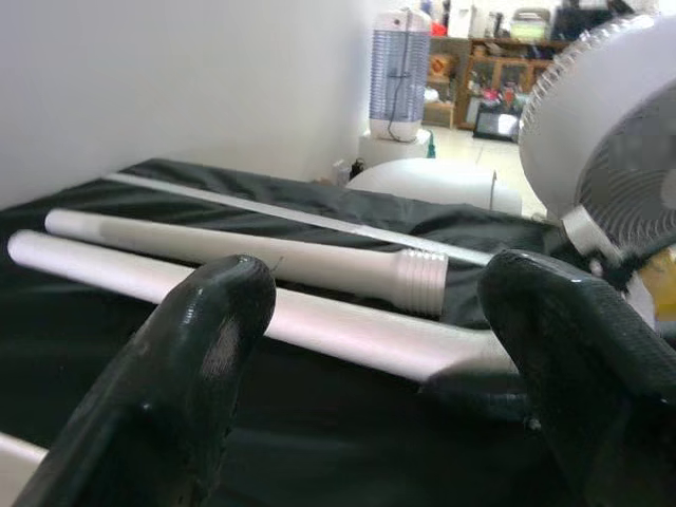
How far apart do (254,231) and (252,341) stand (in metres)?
0.391

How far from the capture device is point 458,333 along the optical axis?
274 millimetres

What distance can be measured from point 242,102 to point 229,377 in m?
0.839

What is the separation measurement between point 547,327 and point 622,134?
530mm

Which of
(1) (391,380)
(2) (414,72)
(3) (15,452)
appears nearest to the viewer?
(3) (15,452)

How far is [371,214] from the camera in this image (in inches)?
20.75

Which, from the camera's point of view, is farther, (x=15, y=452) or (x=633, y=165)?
(x=633, y=165)

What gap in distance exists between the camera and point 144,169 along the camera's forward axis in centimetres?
62.8

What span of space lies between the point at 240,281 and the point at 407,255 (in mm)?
287

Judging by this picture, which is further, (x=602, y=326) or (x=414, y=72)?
(x=414, y=72)

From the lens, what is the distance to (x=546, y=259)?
85 mm

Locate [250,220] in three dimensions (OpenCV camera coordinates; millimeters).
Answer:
(-110, -35, 493)

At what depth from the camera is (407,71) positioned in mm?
1258

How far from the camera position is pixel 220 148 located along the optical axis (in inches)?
31.91

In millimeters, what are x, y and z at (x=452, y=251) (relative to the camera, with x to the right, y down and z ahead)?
(115, 1, 461)

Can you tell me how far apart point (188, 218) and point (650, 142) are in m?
0.545

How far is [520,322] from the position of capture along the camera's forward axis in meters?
0.084

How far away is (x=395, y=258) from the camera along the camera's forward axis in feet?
1.185

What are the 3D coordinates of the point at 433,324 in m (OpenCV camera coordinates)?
(0.058, 0.049, 0.282)

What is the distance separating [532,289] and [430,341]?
0.197m

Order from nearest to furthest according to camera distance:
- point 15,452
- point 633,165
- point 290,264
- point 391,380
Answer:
point 15,452 → point 391,380 → point 290,264 → point 633,165

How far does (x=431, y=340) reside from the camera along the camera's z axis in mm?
269

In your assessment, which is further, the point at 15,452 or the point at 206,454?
the point at 15,452
